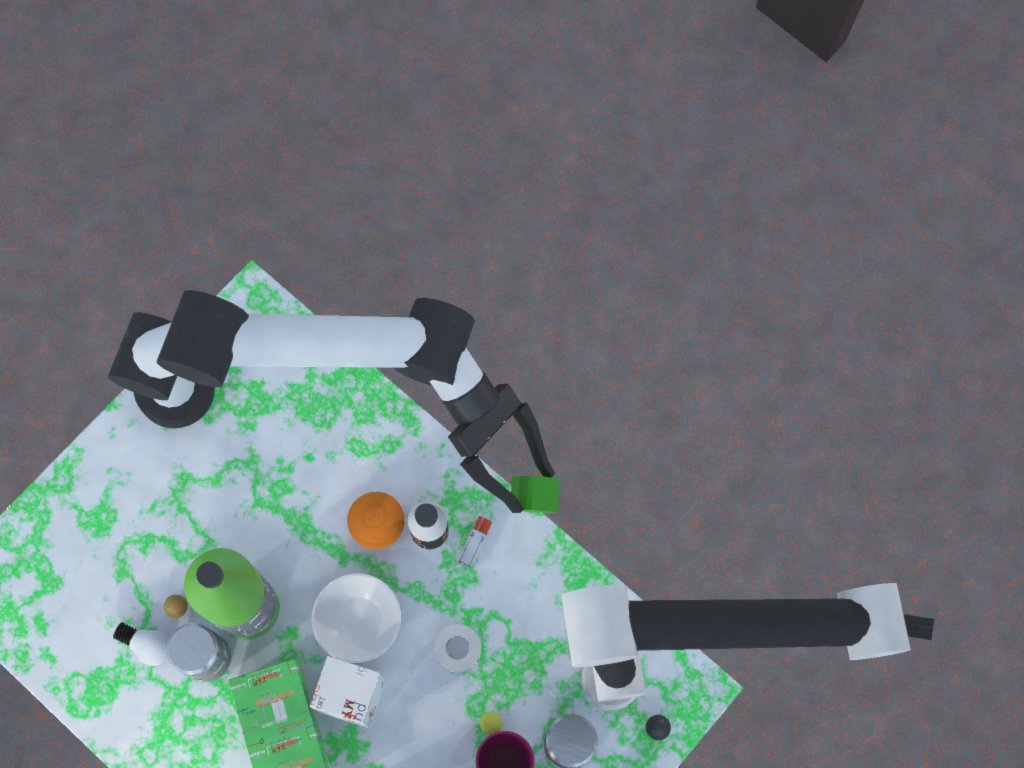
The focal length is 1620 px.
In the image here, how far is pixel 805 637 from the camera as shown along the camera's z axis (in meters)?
1.575

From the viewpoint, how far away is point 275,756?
6.892 feet

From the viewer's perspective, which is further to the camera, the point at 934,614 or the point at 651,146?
the point at 651,146

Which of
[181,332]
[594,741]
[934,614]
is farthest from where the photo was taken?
[934,614]

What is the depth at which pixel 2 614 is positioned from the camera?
221.1 cm

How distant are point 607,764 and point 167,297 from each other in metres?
1.547

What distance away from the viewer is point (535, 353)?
10.700ft

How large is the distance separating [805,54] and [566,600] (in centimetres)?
220.7

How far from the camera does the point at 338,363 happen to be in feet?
6.572

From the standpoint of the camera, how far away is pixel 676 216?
334.1 cm

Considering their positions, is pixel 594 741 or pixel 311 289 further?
pixel 311 289

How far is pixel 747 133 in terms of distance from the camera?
3.391 m

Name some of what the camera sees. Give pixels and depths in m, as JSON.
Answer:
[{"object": "can", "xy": [198, 652], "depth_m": 2.079}, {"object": "bottle", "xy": [428, 525], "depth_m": 2.110}]

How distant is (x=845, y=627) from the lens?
158.9 centimetres

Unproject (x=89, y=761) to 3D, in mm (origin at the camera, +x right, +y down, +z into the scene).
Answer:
(-792, 708, 3045)

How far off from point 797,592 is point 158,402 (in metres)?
1.427

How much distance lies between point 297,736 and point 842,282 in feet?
5.476

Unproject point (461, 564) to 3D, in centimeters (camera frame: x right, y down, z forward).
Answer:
(-6.9, 24.8, 222.9)
